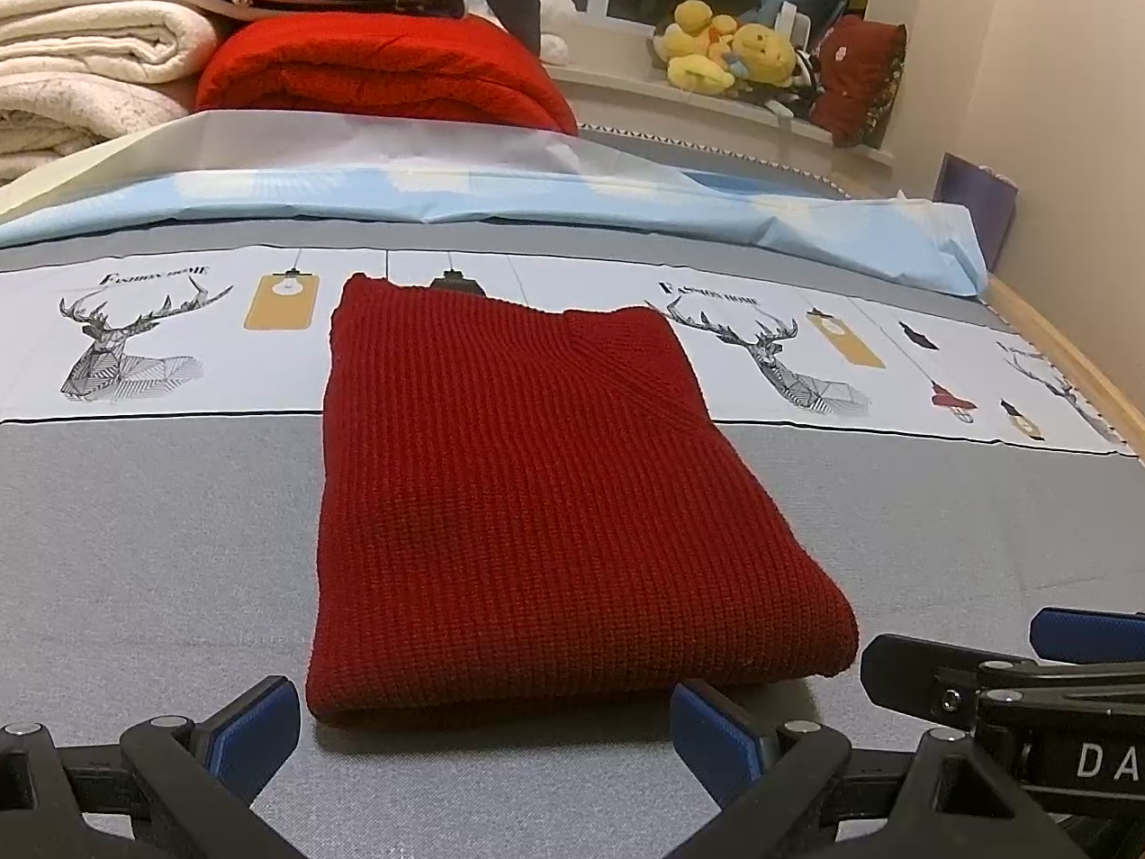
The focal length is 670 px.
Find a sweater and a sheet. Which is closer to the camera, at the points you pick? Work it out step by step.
Sweater: at (554, 519), depth ≈ 30.6 cm
Sheet: at (58, 573), depth ≈ 34.4 cm
Compare the depths: 30.6 < 34.4
Answer: sweater
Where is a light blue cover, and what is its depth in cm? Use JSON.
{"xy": [473, 194], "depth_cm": 85.3}
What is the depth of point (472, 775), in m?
0.293
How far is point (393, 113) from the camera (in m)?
0.855
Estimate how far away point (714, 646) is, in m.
0.278
